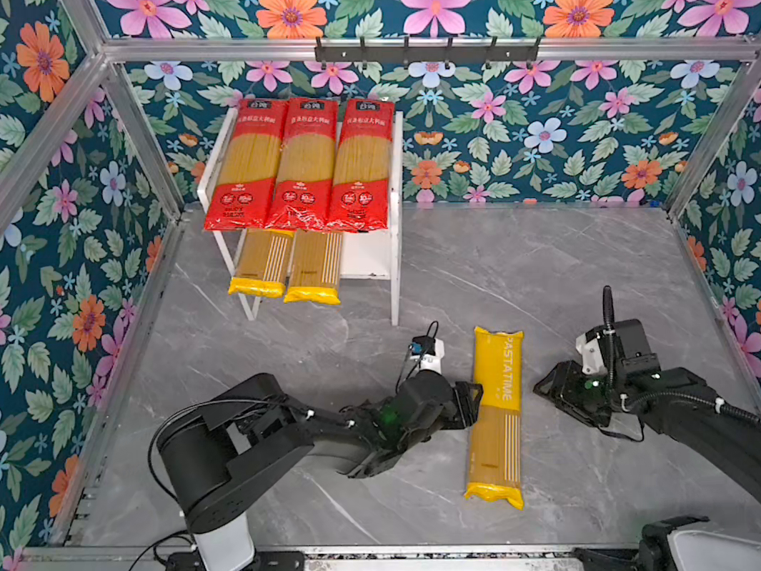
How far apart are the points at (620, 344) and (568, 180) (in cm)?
60.0
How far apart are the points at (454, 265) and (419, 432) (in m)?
0.455
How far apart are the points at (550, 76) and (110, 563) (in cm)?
111.6
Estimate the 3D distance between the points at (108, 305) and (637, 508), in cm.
100.8
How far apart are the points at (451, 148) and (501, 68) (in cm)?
20.5
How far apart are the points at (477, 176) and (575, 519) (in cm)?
71.6
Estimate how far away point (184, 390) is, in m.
0.953
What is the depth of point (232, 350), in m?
1.004
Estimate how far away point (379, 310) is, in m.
1.059
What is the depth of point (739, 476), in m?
0.521
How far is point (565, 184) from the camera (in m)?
1.230
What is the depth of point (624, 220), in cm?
121.0
